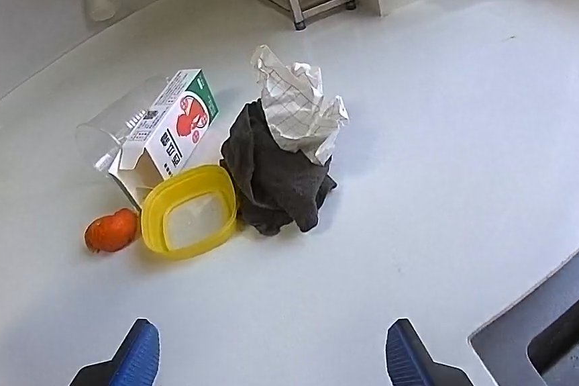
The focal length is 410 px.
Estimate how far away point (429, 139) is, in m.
0.28
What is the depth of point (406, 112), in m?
0.31
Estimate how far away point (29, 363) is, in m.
0.27
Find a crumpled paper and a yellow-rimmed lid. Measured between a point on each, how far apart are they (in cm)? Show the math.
Crumpled paper: at (300, 103), depth ≈ 22.9 cm
Yellow-rimmed lid: at (189, 209), depth ≈ 30.8 cm
Difference in the image plane ≈ 9.7 cm
Depth difference = 30.8 − 22.9 = 7.9 cm
Straight-line distance = √(difference in the image plane² + depth difference²) = √(9.7² + 7.9²) = 12.5 cm
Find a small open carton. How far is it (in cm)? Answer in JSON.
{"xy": [176, 133], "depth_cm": 32.0}
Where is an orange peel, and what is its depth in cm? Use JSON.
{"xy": [113, 230], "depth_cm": 29.3}
